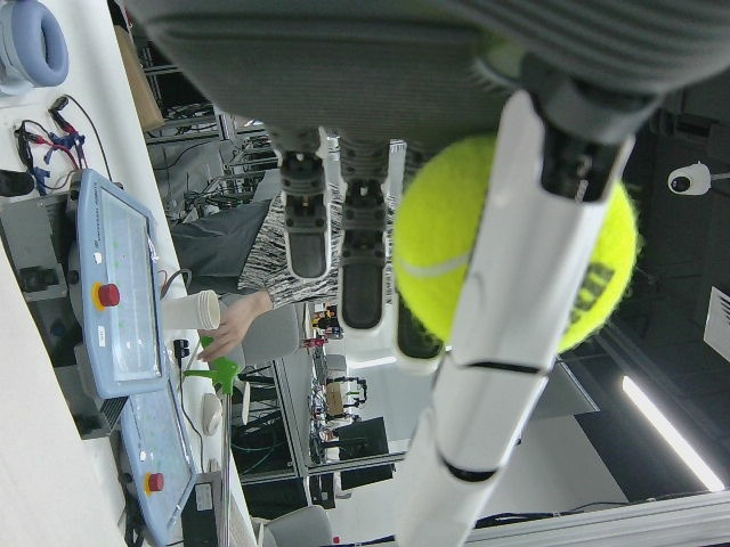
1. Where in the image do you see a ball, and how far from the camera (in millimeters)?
x=439, y=223, 99 millimeters
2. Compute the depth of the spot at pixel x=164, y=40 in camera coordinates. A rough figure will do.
79 millimeters
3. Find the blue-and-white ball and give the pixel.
not in this picture
